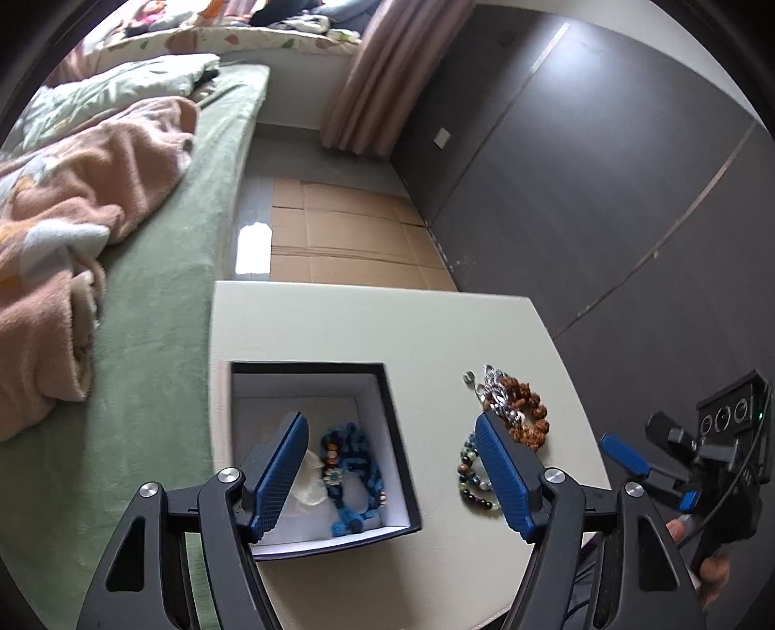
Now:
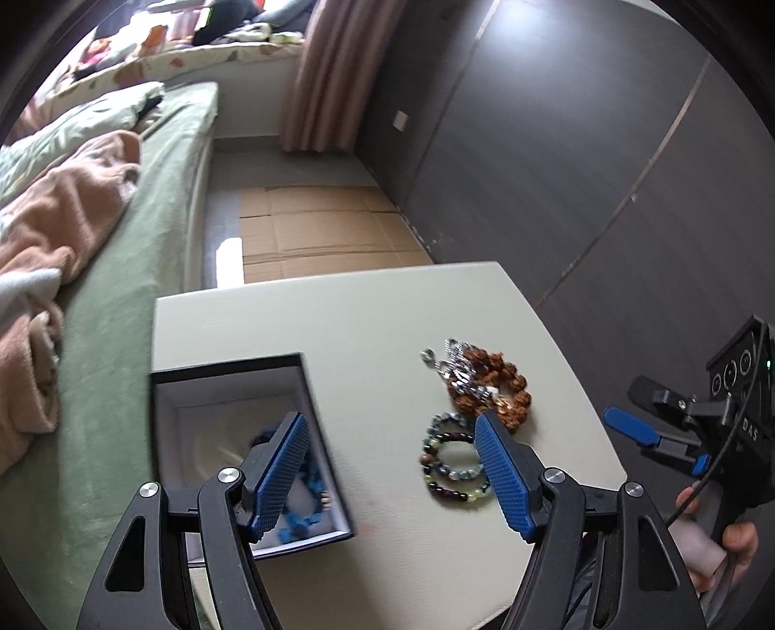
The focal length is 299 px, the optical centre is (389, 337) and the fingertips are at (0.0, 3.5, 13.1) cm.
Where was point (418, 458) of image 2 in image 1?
[456, 467]
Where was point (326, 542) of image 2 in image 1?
[380, 538]
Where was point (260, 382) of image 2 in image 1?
[328, 383]
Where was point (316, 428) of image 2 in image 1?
[388, 433]
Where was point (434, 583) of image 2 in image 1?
[458, 580]
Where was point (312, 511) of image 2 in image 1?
[367, 507]
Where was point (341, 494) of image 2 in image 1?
[408, 492]
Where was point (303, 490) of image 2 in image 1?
[359, 487]
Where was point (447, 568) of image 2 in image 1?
[470, 567]
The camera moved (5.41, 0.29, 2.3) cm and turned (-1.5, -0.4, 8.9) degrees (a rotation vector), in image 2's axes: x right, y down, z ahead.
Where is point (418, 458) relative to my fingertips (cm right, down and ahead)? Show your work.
Same point in image 1: (456, 467)
Lens distortion: too large to triangulate
Depth by eye ≈ 22.3 cm
Right of the camera ≈ 2.3 cm
Down from the camera ≈ 9.6 cm
From the fingertips = (right, down, depth) - fingertips = (2.3, 9.6, 22.3) - (0.0, 3.5, 13.1) = (2.3, 6.1, 9.2) cm
If I closed now, would that point be between the fingertips? no
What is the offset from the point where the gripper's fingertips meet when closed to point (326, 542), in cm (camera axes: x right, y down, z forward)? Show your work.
Same point in image 1: (380, 538)
Lens distortion: too large to triangulate
Depth by eye ≈ 12.3 cm
Right of the camera ≈ -3.2 cm
Down from the camera ≈ 10.4 cm
From the fingertips = (right, down, depth) - fingertips = (-3.2, 10.4, 12.3) - (0.0, 3.5, 13.1) = (-3.2, 6.9, -0.8) cm
If I closed now, would that point be between the fingertips? no
